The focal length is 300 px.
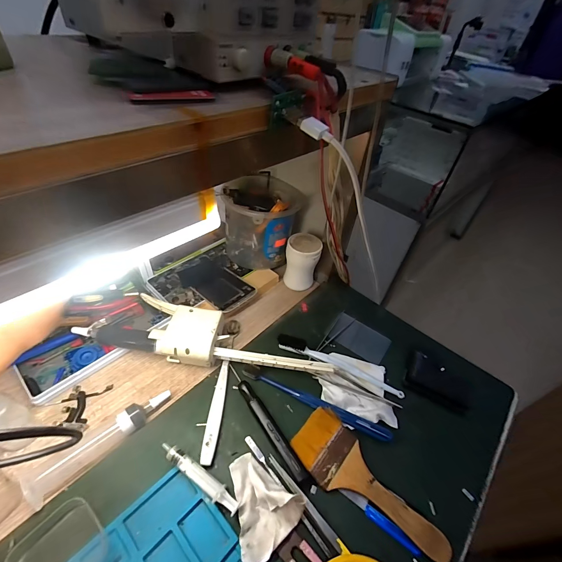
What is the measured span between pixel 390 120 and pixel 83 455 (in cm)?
151.1

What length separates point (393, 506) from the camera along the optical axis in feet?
0.93

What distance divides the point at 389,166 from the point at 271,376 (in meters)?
0.84

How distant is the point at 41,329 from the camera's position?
0.932 feet

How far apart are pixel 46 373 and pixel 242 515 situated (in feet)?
0.92

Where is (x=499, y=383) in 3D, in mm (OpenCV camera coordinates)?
(283, 133, 387)

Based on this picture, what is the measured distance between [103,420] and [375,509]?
296mm

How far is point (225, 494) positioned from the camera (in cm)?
27.8

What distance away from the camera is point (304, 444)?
319mm

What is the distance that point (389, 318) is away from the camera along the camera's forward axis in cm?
45.7

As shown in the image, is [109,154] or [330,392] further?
[330,392]

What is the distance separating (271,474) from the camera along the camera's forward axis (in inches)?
11.84

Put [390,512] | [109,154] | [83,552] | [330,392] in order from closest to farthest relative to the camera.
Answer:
[109,154] < [83,552] < [390,512] < [330,392]

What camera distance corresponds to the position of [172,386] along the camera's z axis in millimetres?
363

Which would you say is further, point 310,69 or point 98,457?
point 98,457

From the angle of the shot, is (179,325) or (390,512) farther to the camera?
(179,325)

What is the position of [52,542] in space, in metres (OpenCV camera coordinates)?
(-0.195, 0.223, 0.254)

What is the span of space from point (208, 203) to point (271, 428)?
24.2 cm

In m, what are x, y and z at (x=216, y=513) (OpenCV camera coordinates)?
(-0.059, 0.213, 0.272)

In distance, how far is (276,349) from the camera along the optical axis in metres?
0.41

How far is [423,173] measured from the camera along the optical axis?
2.949 ft

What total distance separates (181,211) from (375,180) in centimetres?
93.3

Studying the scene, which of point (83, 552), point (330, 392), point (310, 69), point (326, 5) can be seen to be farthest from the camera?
point (326, 5)
